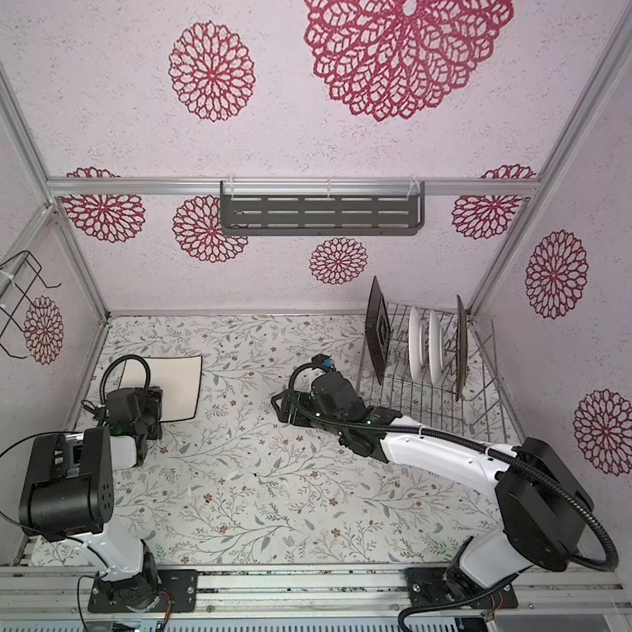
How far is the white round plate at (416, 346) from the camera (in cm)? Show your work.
Edges: (416, 310), (416, 381)
Actual size ≈ 17.9 cm
Size in pixels = 381 − 310 = 71 px
Focal length ≈ 390 px
Distance from the camera = focal length × actual size / size in pixels = 390 × 17.9 / 71 = 98.3 cm
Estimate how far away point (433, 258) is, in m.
1.140
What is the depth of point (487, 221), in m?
1.047
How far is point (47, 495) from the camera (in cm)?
47.1
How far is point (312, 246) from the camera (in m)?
1.104
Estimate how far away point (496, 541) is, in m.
0.547
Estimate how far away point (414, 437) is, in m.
0.570
